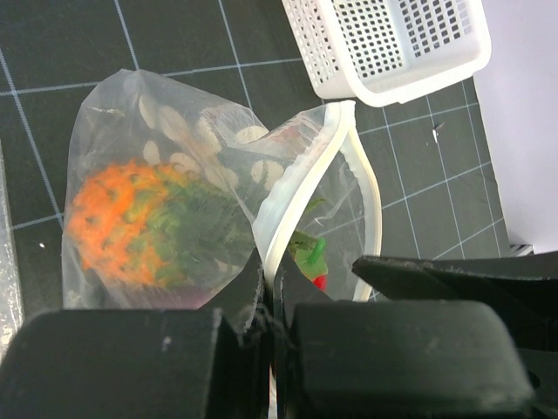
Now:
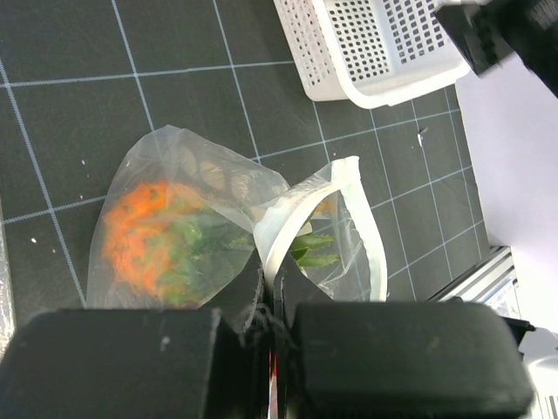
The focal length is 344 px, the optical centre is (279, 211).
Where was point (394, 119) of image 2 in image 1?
[407, 115]
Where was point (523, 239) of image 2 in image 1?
[546, 237]
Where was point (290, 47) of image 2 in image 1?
[298, 44]
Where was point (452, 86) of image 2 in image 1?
[471, 79]
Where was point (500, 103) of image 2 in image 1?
[521, 95]
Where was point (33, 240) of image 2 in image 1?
[41, 245]
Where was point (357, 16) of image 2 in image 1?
[368, 9]
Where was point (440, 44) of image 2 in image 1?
[456, 35]
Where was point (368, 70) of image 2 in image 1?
[380, 65]
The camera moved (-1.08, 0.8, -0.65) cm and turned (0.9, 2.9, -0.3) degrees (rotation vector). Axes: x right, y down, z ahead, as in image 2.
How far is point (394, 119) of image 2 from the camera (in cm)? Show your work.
In image 1: (407, 115)
Lens distortion: small
Corrected for the turn = (407, 115) rotated by (-0.9, -2.9, 0.3) degrees = (388, 123)
Parallax in x = 388 − 394 = -6 px, too small to triangulate
Depth ≈ 53.5 cm
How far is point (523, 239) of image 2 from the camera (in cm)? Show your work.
In image 1: (546, 237)
Lens distortion: small
Corrected for the turn = (546, 237) rotated by (-0.9, -2.9, 0.3) degrees = (519, 243)
Parallax in x = 519 − 523 = -4 px, too small to triangulate
Depth ≈ 67.5 cm
